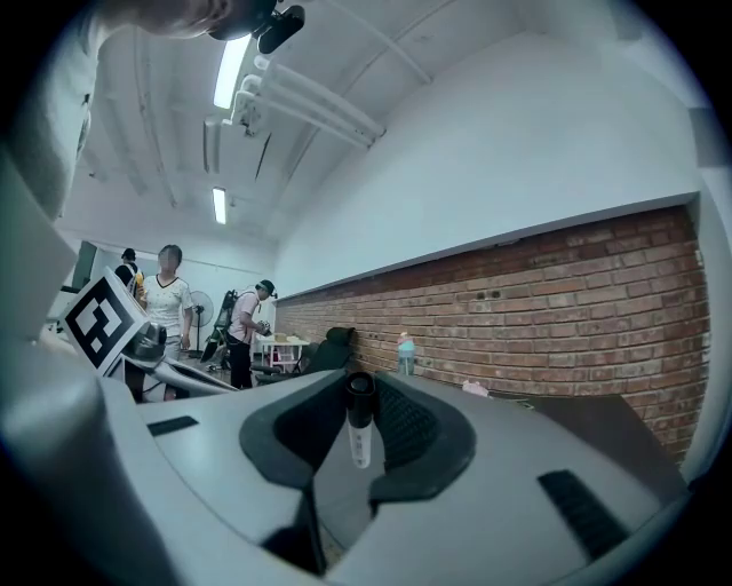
<question>I'd like the distance from the camera to the surface at (450, 263). In feet, please. Format: JSON</question>
<answer>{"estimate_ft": 3.0}</answer>
<question>Give me the depth of the surface at (482, 202). In feet, please. Format: JSON</question>
<answer>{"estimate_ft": 2.2}</answer>
<question>Depth check: which is nearer the camera, the surface at (227, 195) or the marker near (357, 429)? Format: JSON</question>
<answer>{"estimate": "marker near (357, 429)"}</answer>
<question>Find the depth of the surface at (249, 234). In feet, please. Format: JSON</question>
<answer>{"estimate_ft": 13.5}</answer>
<question>Report the point-to-point distance between the marker near (357, 429) and the surface at (450, 263). In feet, please. Format: JSON</question>
<answer>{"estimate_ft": 3.2}</answer>
